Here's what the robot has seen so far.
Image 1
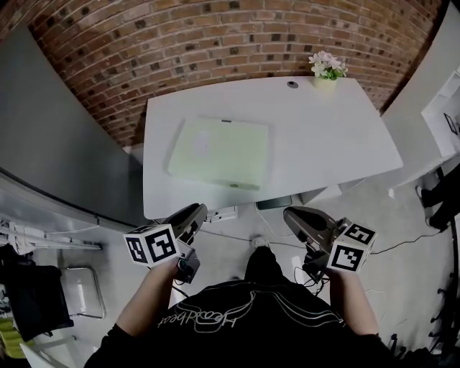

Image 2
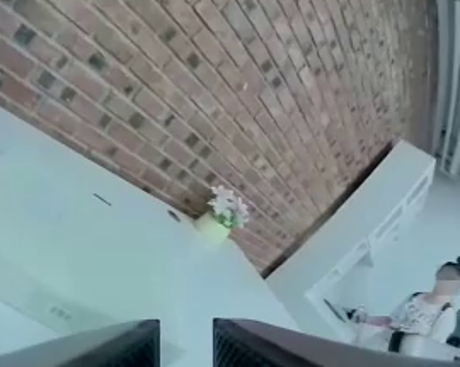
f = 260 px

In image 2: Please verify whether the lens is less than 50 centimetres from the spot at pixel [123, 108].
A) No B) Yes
A) No

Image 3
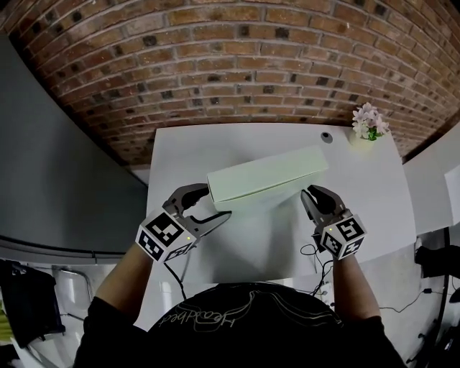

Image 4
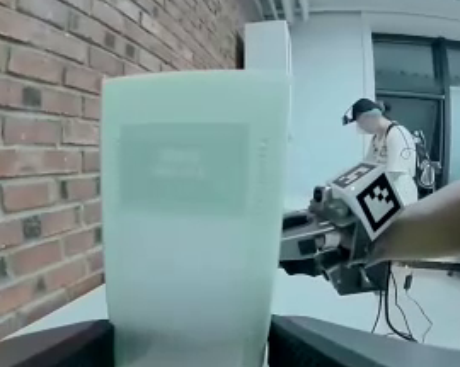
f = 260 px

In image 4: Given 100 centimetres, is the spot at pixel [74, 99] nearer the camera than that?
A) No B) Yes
B) Yes

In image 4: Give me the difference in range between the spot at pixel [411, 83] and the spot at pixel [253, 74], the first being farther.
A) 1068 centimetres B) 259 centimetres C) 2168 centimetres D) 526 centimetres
B) 259 centimetres

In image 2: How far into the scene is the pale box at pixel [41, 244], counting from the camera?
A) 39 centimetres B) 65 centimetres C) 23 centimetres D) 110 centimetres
C) 23 centimetres

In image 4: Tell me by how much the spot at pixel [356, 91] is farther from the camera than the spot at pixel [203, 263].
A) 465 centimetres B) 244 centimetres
B) 244 centimetres

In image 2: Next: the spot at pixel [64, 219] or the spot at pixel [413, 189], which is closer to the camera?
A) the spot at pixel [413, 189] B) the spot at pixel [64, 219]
B) the spot at pixel [64, 219]

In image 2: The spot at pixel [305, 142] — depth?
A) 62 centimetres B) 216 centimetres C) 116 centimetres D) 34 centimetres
C) 116 centimetres

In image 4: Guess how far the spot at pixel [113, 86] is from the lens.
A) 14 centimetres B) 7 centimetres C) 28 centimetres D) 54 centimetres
B) 7 centimetres

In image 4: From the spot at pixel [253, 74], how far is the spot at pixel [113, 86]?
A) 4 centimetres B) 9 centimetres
A) 4 centimetres

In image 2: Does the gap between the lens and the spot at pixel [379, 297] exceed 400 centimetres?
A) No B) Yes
A) No

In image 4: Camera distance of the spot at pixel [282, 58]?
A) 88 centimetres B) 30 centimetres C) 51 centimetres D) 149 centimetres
D) 149 centimetres

